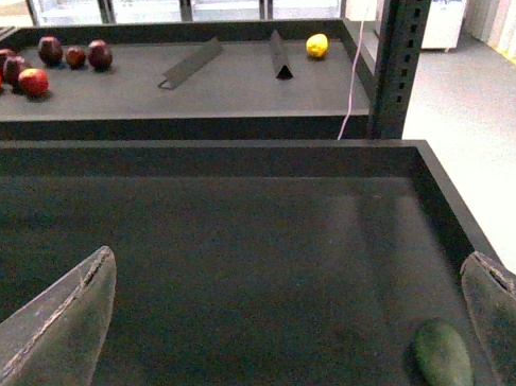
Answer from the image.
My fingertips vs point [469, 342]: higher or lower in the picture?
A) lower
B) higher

B) higher

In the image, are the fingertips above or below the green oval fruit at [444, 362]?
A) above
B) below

A) above

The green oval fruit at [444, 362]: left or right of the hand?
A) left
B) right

B) right

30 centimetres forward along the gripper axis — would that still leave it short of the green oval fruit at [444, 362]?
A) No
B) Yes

A) No

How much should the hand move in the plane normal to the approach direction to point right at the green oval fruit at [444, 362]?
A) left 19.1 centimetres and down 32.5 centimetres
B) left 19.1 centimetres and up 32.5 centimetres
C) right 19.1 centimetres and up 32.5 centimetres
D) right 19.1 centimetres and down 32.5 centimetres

D) right 19.1 centimetres and down 32.5 centimetres

